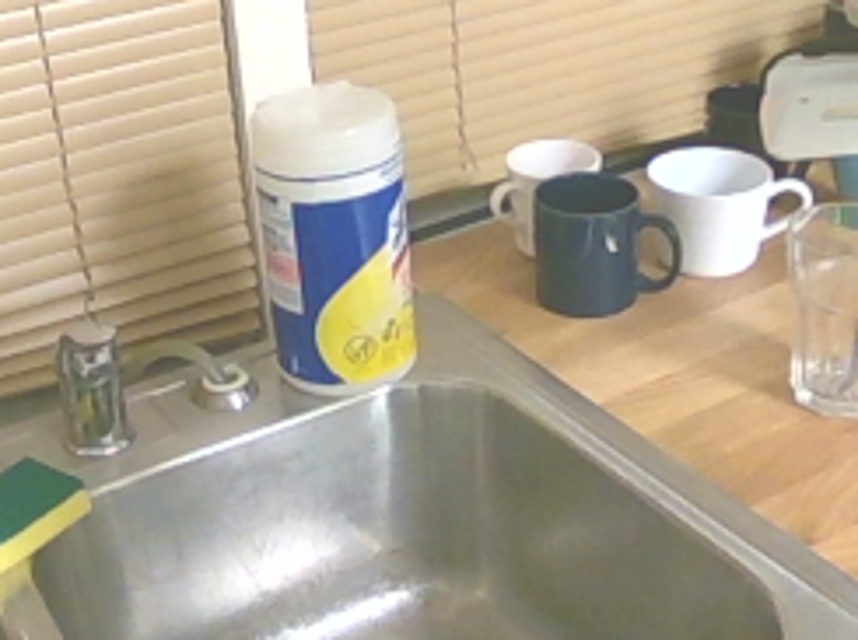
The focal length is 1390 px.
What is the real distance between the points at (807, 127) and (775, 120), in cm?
2.1
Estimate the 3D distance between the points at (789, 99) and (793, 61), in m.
0.024
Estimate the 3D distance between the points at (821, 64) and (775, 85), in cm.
3.0
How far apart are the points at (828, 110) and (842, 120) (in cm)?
1.3
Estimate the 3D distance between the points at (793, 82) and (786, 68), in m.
0.010
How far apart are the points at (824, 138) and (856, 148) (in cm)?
2.4
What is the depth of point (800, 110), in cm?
83.0
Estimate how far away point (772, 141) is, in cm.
85.7
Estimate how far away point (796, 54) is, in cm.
81.0
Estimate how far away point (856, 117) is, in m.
0.839
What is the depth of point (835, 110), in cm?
83.4
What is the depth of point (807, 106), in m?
0.827
